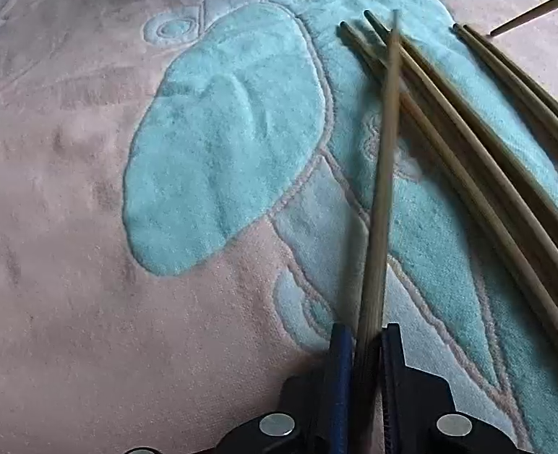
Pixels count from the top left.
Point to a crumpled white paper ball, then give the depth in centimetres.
I'd need a view that shows the crumpled white paper ball, and this one doesn't.
Estimate depth: pixel (x=374, y=401).
It's roughly 11.6 cm from the lens.
Locate a wooden chopstick with one point.
(x=382, y=191)
